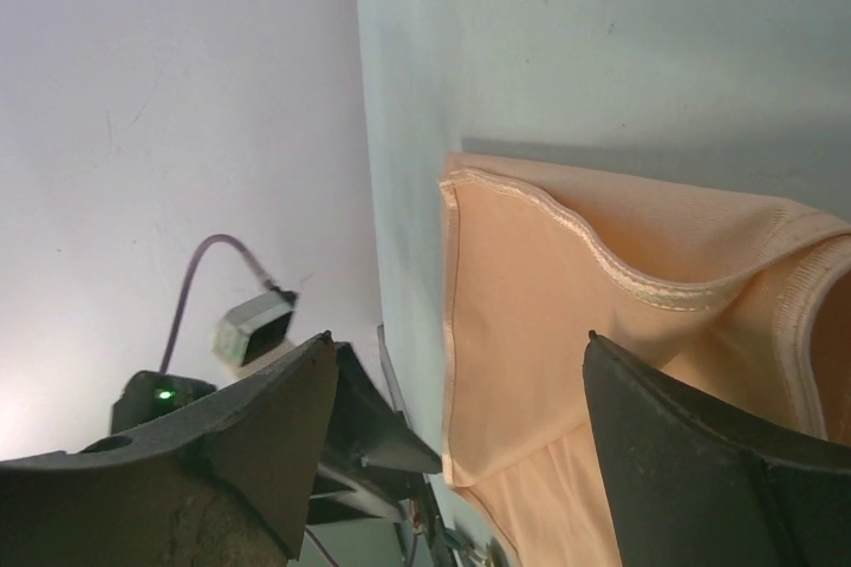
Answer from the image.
<question>fingers to the cloth located at (746, 289) how far
Report lengths in mm.</question>
<answer>77</answer>
